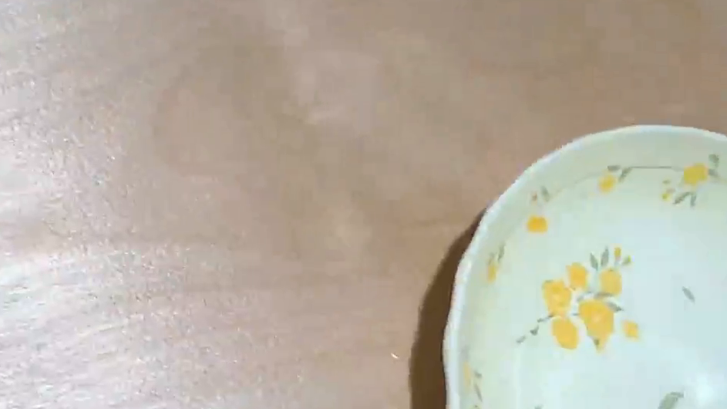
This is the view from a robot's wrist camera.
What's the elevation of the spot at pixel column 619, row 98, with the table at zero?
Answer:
Around 0 mm
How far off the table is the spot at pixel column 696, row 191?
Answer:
Around 23 mm
